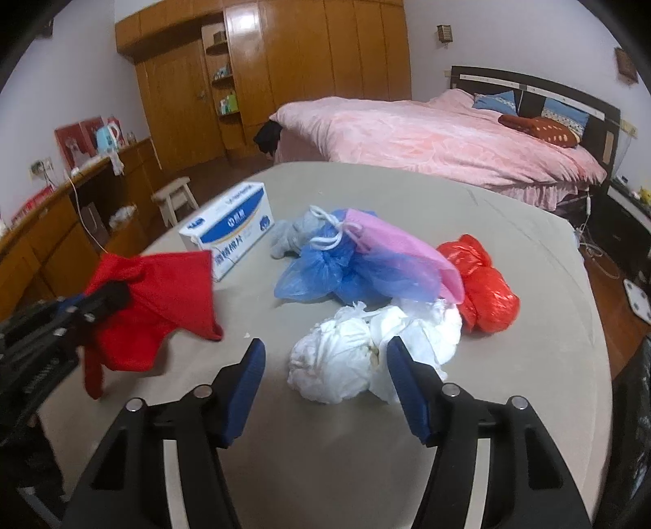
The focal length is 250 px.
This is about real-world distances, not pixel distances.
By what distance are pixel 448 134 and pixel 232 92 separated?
2.901 m

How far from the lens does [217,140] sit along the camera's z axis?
285.5 centimetres

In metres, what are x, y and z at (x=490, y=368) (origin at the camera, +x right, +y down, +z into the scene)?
(0.109, 0.060, 0.132)

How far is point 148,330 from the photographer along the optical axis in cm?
14.8

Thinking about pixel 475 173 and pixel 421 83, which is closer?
pixel 475 173

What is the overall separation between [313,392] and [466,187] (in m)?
0.364

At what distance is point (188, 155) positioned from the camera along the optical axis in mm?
2818

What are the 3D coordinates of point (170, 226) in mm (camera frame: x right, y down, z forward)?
(-1127, -371, 1534)

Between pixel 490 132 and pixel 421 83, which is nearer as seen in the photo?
pixel 490 132

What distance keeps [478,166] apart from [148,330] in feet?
2.468

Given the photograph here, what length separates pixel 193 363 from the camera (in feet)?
0.525

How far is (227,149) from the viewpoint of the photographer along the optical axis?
109.16 inches

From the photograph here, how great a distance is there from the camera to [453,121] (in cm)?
84.8

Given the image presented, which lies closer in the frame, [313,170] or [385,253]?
[385,253]

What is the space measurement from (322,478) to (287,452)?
0.025 meters

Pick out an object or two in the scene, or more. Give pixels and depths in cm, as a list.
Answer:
- grey sock (293, 236): 21.6 cm
- red plastic bag (484, 289): 13.7 cm
- pink bed (448, 138): 55.5 cm
- crumpled white plastic bag (350, 358): 11.1 cm
- table (529, 244): 21.8 cm
- pink bag (399, 248): 13.6 cm

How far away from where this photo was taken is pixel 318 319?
0.594 ft

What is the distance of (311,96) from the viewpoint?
2449mm
